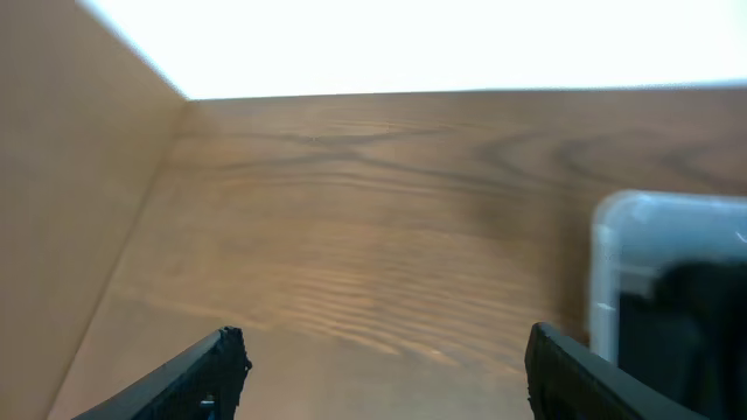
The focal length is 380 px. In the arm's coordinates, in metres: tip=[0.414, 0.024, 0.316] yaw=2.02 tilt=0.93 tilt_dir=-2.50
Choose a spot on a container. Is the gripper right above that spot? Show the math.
Container: at (657, 229)
Where the gripper would land: (455, 380)
Offset right in the image ~ 0.175 m
Offset up in the image ~ 0.107 m
Image right, in the arm's axes = (cos(yaw), sin(yaw)) = (cos(2.02), sin(2.02)) = (-0.434, 0.901)
Image up, in the arm's axes = (-sin(yaw), cos(yaw)) = (-0.901, -0.434)
Move = offset right * image right + offset up * image up = 0.175 * (-0.434, 0.901) + 0.107 * (-0.901, -0.434) = (-0.172, 0.111) m
Target = tip + move = (0.414, 0.024) + (-0.172, 0.111) = (0.242, 0.135) m
Distance to move = sqrt((-0.172)**2 + 0.111**2) = 0.205 m
Lined up (within 0.02 m)? 0.205 >= 0.02, so no
